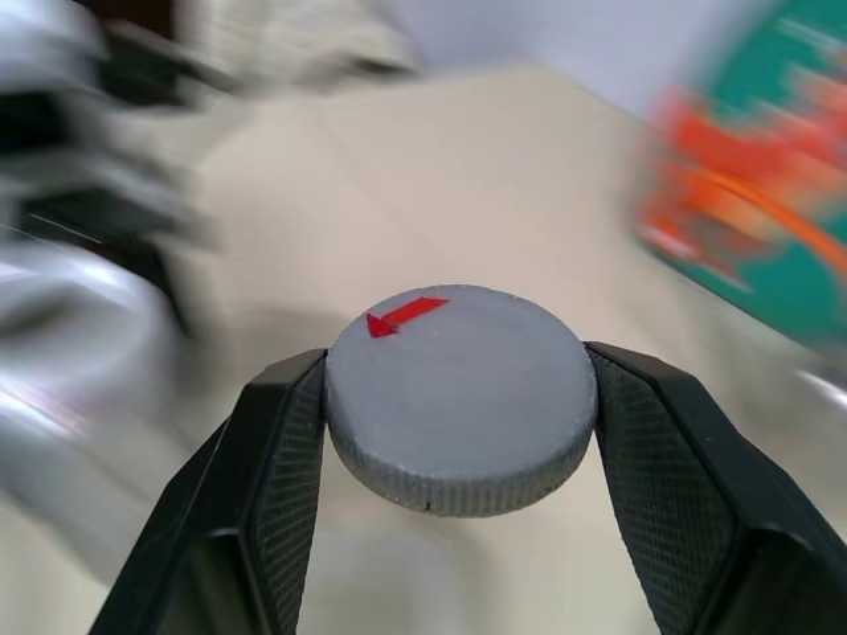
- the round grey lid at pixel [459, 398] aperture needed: 4.6 centimetres
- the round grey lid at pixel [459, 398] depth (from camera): 8.9 centimetres
